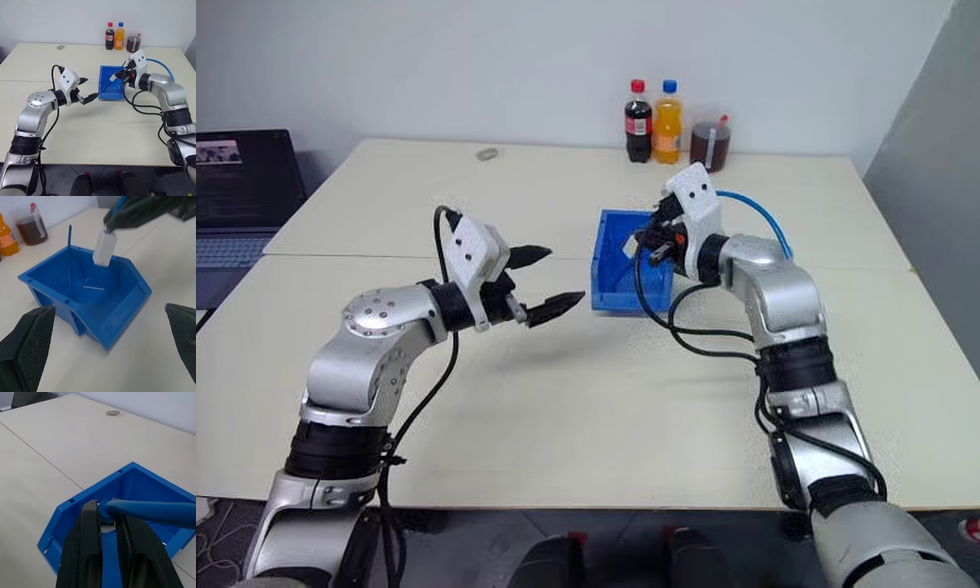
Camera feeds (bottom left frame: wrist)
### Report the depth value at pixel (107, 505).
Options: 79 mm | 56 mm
79 mm

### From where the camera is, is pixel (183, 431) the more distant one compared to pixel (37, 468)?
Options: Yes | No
Yes

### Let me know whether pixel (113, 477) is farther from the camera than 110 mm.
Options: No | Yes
Yes

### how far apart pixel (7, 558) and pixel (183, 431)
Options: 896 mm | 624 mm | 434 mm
624 mm

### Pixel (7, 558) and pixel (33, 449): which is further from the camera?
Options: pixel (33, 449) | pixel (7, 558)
pixel (33, 449)

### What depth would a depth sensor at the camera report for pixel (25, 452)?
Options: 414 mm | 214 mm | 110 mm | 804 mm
414 mm

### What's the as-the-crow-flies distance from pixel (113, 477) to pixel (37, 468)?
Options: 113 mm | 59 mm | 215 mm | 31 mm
215 mm

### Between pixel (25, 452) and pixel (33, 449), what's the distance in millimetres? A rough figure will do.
24 mm

